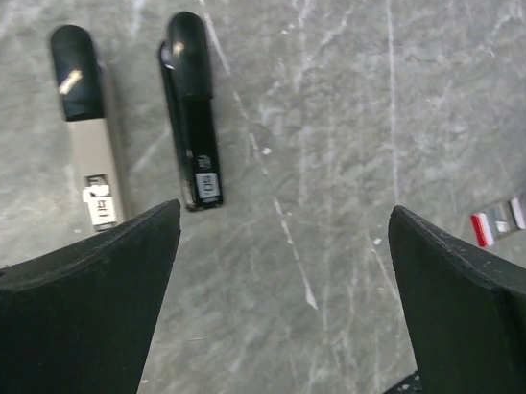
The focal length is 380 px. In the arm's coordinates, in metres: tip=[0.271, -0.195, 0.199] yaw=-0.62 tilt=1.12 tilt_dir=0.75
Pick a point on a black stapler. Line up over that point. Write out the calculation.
Black stapler: pixel (182, 53)
Where the gripper would land: (209, 226)
Gap right in the image ≈ -0.036 m
Gap up in the image ≈ 0.116 m
Image right, in the arm's axes = (cos(yaw), sin(yaw)) = (cos(-0.62), sin(-0.62)) = (0.814, -0.581)
Image up, in the arm's axes = (-sin(yaw), cos(yaw)) = (0.581, 0.814)
Move = gap right × image right + gap up × image up = -0.036 × (0.814, -0.581) + 0.116 × (0.581, 0.814) = (0.038, 0.115) m
Target = tip + move = (0.271, -0.195) + (0.038, 0.115) = (0.309, -0.080) m
Distance to move = √(0.038² + 0.115²) = 0.121 m
Lined up to begin with (within 0.02 m)? 0.121 ≥ 0.02, so no
